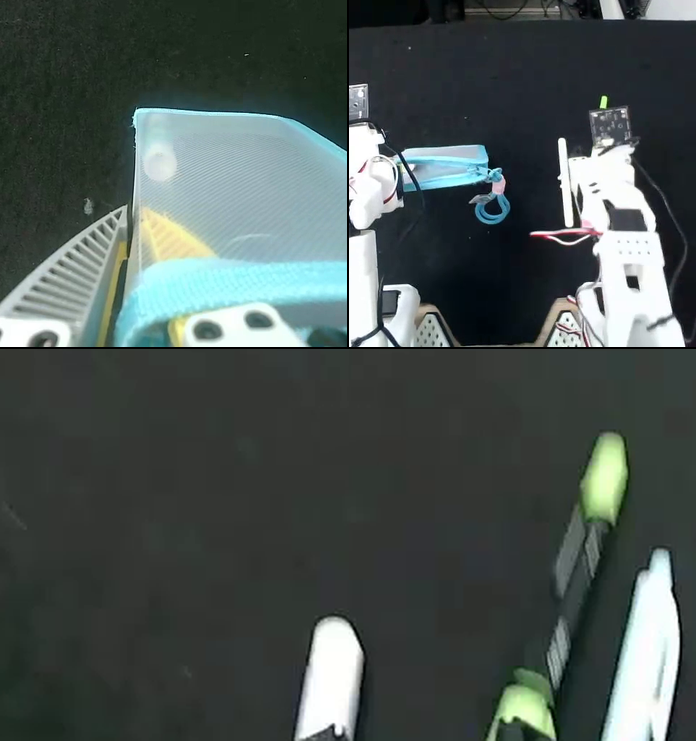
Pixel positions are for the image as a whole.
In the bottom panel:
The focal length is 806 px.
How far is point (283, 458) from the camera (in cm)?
26.0
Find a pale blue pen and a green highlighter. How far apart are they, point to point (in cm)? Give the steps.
Pale blue pen: pixel (643, 670), depth ≈ 23.0 cm
Green highlighter: pixel (571, 587), depth ≈ 24.4 cm
Gap in the image plane ≈ 3.0 cm
Depth gap = 24.4 - 23.0 = 1.4 cm
Straight-line distance = sqrt(gap in the image plane^2 + depth gap^2) = sqrt(3.0^2 + 1.4^2) = 3.3 cm
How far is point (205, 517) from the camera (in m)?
0.25
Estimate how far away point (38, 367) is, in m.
0.27
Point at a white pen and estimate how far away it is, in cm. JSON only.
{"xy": [328, 682], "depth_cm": 22.3}
